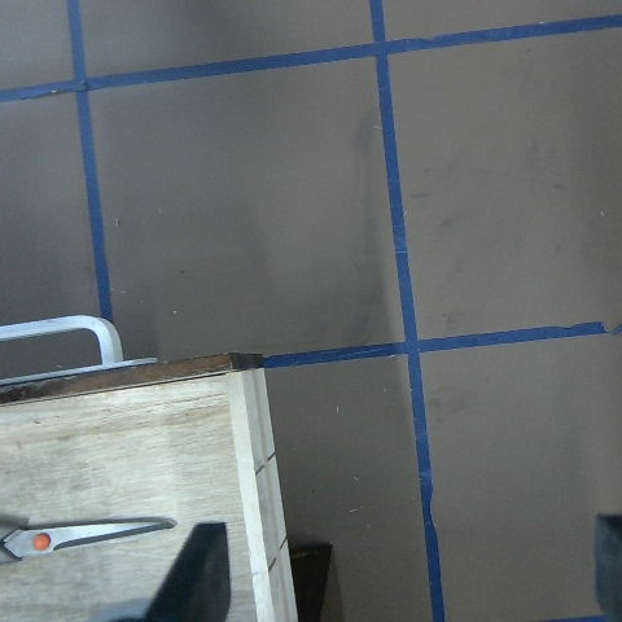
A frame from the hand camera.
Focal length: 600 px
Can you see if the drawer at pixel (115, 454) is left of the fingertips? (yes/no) yes
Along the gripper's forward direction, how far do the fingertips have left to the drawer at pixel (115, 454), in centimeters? 20.8 centimeters more.
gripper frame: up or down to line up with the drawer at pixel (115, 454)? It's down.
